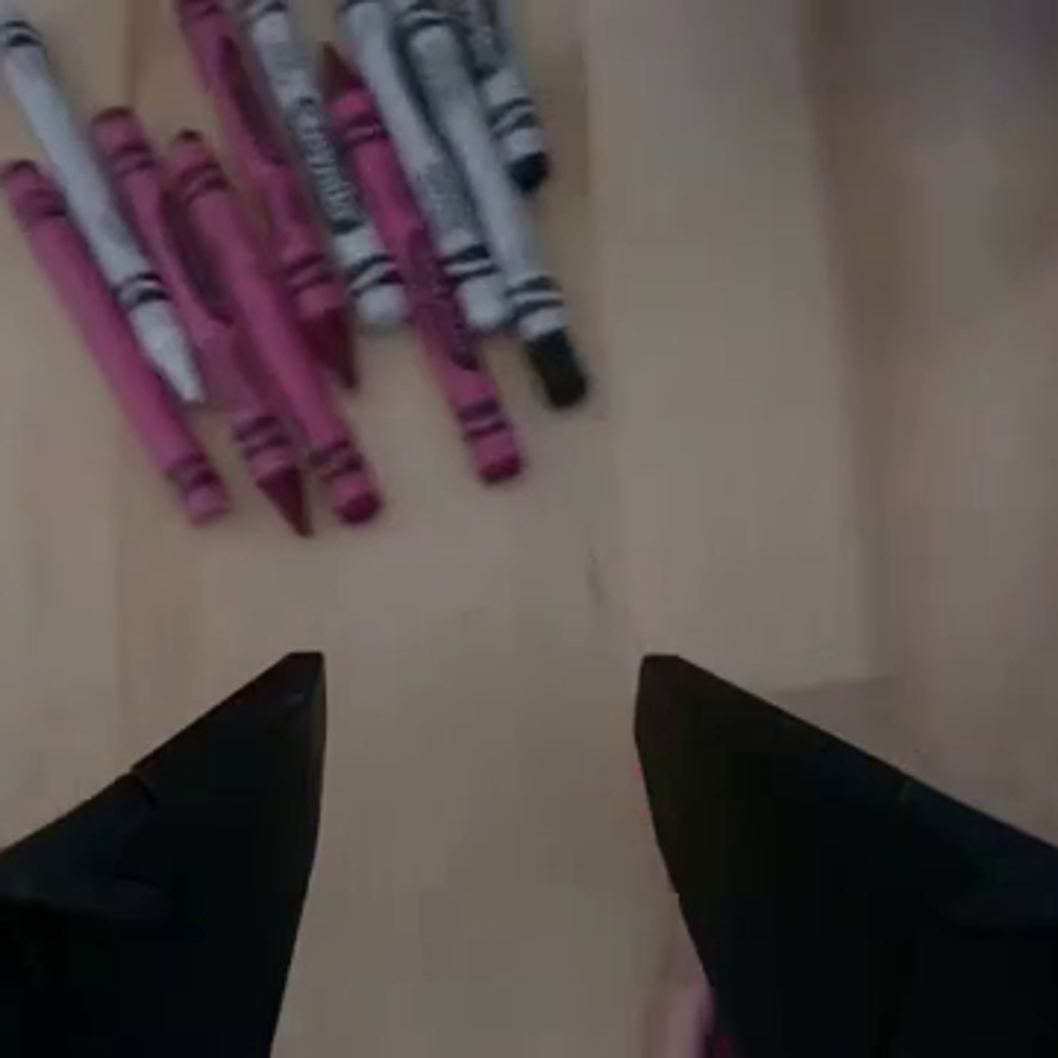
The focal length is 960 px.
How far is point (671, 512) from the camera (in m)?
0.171
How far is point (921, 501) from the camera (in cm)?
16.8
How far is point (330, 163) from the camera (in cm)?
17.7
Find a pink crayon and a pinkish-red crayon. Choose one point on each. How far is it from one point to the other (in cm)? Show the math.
Pink crayon: pixel (33, 195), depth ≈ 17.9 cm
Pinkish-red crayon: pixel (204, 189), depth ≈ 17.8 cm
Offset across the image ≈ 3.3 cm
Depth offset = 17.9 − 17.8 = 0.1 cm
Straight-line distance = √(offset across the image² + depth offset²) = √(3.3² + 0.1²) = 3.3 cm
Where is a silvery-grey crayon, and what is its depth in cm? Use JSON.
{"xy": [433, 174], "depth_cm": 17.5}
